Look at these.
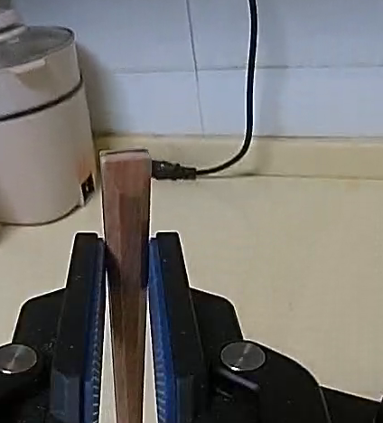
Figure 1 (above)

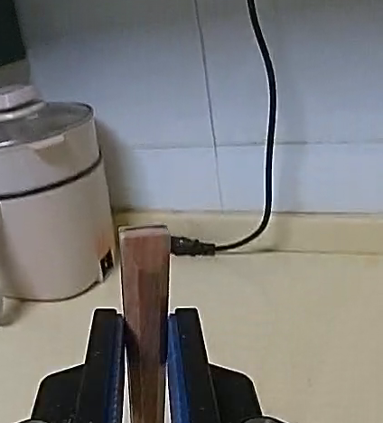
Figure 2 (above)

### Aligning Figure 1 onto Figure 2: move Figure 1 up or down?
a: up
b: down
b

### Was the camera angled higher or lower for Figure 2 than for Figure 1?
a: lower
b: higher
b

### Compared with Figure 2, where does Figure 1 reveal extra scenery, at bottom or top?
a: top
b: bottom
b

